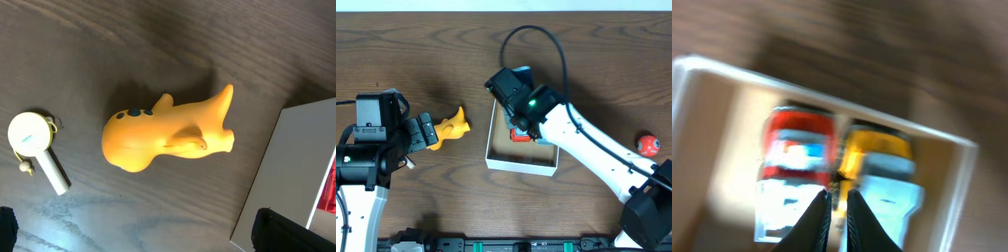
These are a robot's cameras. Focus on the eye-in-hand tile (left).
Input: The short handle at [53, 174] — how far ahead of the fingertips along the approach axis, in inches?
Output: 6.5 in.
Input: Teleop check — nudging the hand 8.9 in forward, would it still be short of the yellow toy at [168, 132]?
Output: No.
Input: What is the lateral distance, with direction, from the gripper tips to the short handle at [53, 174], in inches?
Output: Left by 3.5 in.
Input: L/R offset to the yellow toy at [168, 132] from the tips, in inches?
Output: Right by 1.5 in.
